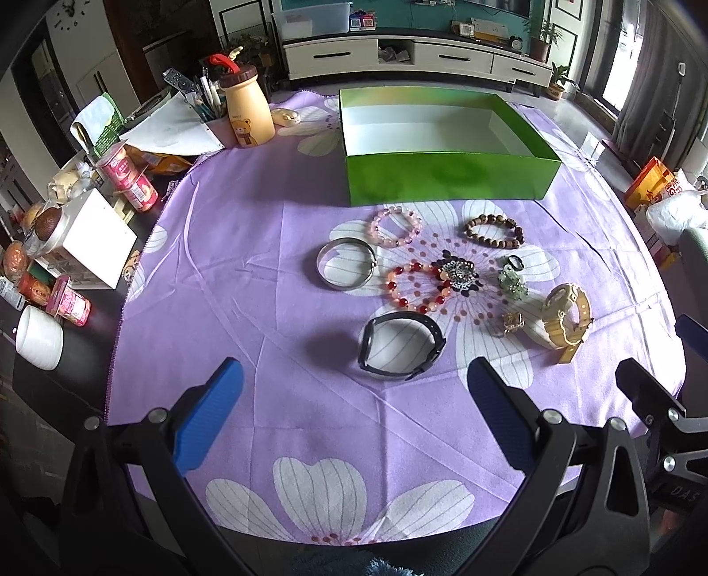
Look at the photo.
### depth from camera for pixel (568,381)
19.2 centimetres

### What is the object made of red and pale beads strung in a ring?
It is a beaded bracelet.

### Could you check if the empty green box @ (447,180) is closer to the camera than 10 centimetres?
no

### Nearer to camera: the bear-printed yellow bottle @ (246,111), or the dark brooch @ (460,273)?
the dark brooch

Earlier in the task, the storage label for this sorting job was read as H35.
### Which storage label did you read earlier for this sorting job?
H35

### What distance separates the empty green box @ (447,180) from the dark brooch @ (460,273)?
10.7 centimetres

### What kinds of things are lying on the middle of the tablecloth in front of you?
Bracelets, other small jewellery and a black wristband

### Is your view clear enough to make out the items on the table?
Yes, the table is well lit and the items on it are reasonably sharp.

